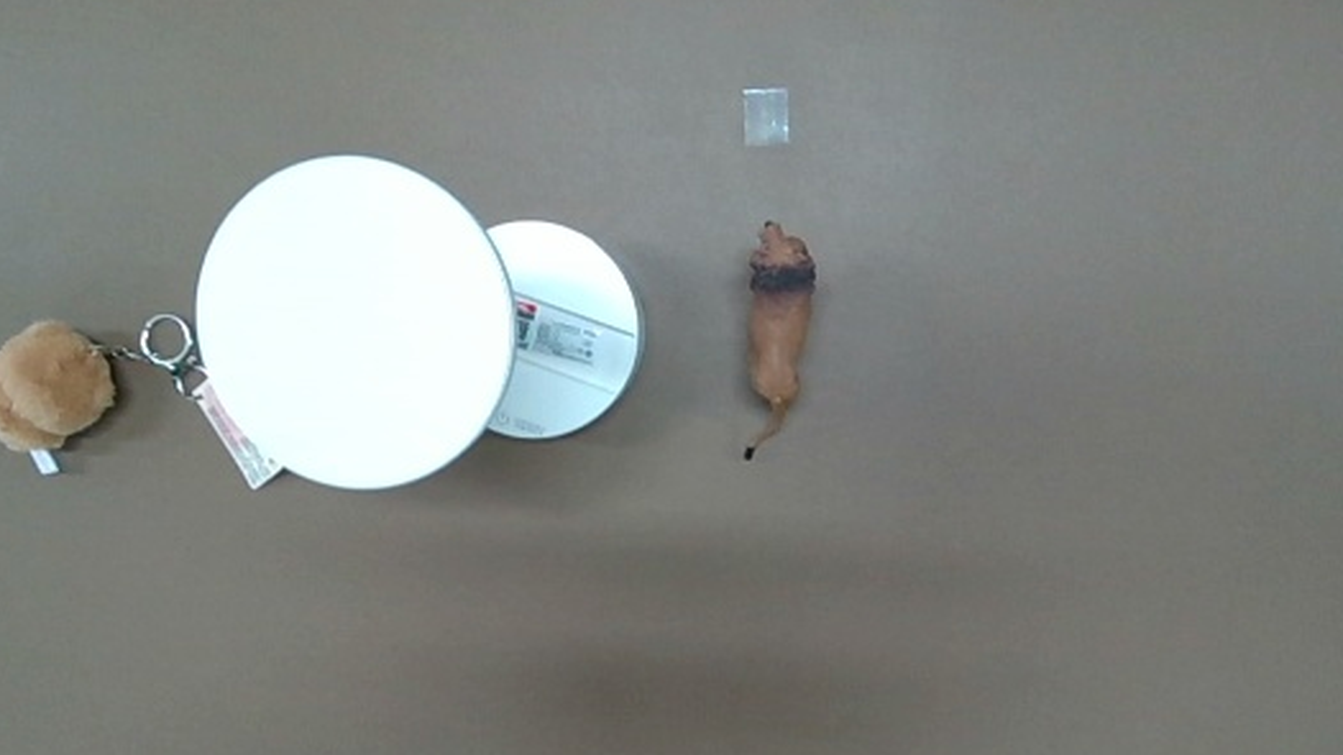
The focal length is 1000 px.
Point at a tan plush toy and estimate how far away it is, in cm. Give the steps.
Location: (42, 387)
Endpoints: (10, 340), (72, 434)
Span in the image = √((72 - 10)² + (434 - 340)²) = 113 px
Actual span ≈ 6.0 cm
Distance from the camera = focal length · actual span / span in the image = 1000 · 6.0 / 113 = 53.1 cm
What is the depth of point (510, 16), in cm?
54.3
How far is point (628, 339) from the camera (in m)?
0.54
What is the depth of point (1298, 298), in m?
0.54
